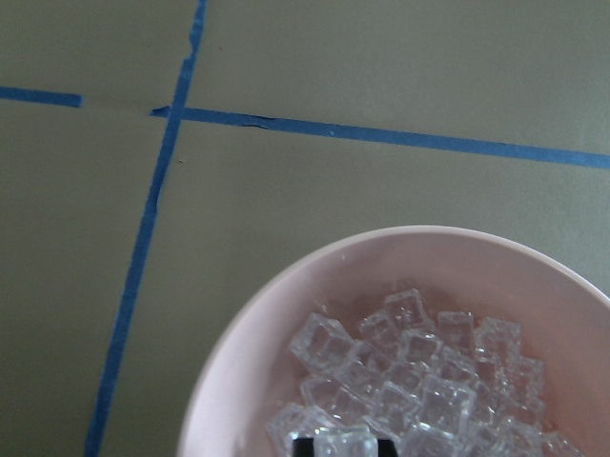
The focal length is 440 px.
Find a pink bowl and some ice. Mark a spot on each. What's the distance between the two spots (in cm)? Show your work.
Pink bowl: pixel (481, 273), depth ≈ 21.1 cm
Ice: pixel (322, 343), depth ≈ 23.7 cm
Difference in the image plane ≈ 8.5 cm
Depth difference = 23.7 - 21.1 = 2.6 cm
Straight-line distance = √(difference in the image plane² + depth difference²) = √(8.5² + 2.6²) = 8.9 cm
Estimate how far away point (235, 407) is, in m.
0.212
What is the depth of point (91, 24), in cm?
34.6
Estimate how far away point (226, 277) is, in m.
0.287
